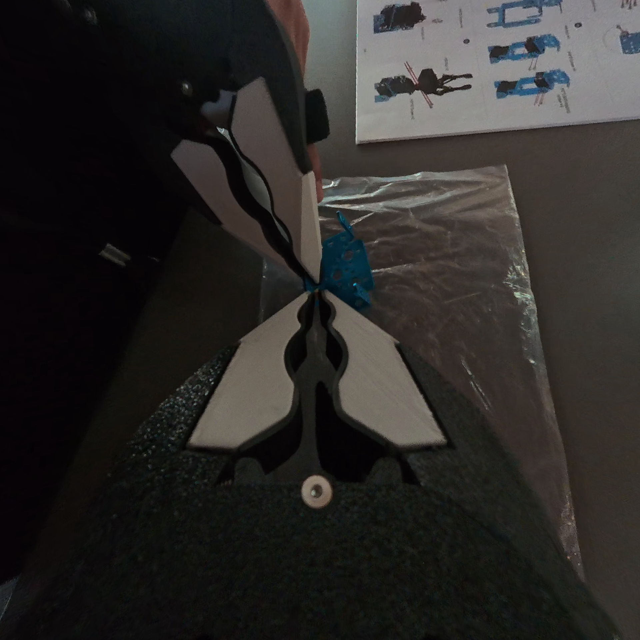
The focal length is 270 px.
[request] Quick one: depth of the point at x=165, y=38 (cm)?
[reply] 10.9
[request] Quick one: depth of the plastic bag at x=450, y=277 (cm)?
[reply] 17.9
[request] Quick one: depth of the printed instruction sheet at x=485, y=69 (cm)?
[reply] 22.3
